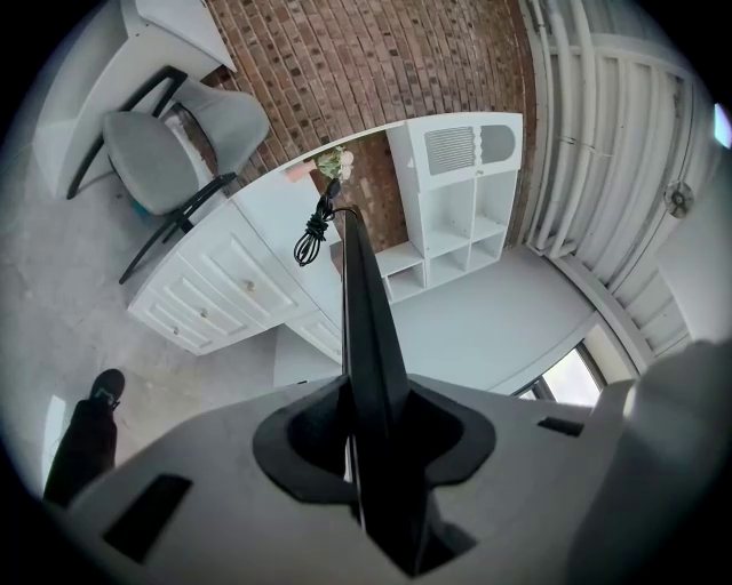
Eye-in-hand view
Query: What's the camera's distance to the spot at (x=453, y=343)? Measure in cm.
Result: 113.9 cm.
Query: which is deeper the spot at (x=431, y=197) or the spot at (x=470, y=303)
Result: The spot at (x=470, y=303).
Query: please estimate depth for the spot at (x=502, y=304)
Measure in cm.
Result: 121.0 cm.
Query: distance from camera to the spot at (x=421, y=249)? Measure in cm.
Result: 100.6 cm.
Query: What's the distance between the spot at (x=470, y=303) and the spot at (x=431, y=197)? Measure in cm.
Result: 86.4 cm.
Query: The spot at (x=228, y=221) — depth? Measure in cm.
Result: 29.2 cm.
Query: Let me know the depth of the spot at (x=518, y=197). Measure in cm.
Result: 114.3 cm.
Query: Distance from the spot at (x=518, y=197) to the spot at (x=421, y=249)? Measure in cm.
Result: 119.8 cm.
